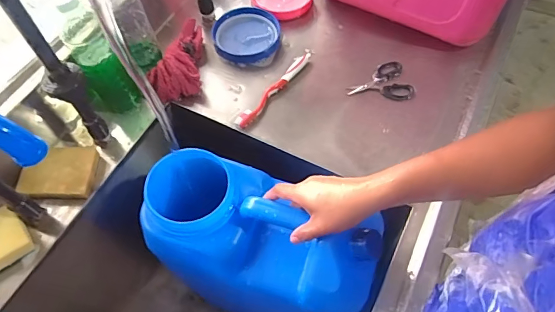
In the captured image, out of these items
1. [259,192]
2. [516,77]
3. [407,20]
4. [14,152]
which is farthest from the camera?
[516,77]

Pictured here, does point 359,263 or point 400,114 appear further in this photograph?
point 400,114

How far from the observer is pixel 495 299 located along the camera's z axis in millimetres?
287

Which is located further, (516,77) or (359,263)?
(516,77)

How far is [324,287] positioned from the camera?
49.4cm

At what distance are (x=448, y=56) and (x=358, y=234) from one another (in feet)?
1.280

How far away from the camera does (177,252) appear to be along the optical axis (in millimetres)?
549

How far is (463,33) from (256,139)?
1.266ft

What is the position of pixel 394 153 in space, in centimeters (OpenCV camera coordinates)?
(17.7, -0.4, 62.1)

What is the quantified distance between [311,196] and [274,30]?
1.286ft

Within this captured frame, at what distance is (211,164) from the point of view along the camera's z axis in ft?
1.873

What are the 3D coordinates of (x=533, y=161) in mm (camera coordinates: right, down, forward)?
(251, 5, 403)

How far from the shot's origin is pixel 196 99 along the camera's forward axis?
702 mm

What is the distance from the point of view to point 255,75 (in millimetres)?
707

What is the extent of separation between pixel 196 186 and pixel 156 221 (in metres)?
0.070

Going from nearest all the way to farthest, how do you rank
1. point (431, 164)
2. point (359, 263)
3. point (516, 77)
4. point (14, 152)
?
point (14, 152) < point (431, 164) < point (359, 263) < point (516, 77)

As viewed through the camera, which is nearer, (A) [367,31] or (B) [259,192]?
(B) [259,192]

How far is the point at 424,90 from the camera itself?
2.227 feet

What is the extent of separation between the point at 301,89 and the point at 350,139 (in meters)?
0.122

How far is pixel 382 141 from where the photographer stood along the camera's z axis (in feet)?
2.076

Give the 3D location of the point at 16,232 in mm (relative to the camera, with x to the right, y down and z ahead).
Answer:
(-349, 102, 547)

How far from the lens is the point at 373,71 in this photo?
0.710 m

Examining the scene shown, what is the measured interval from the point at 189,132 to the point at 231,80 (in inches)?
4.73
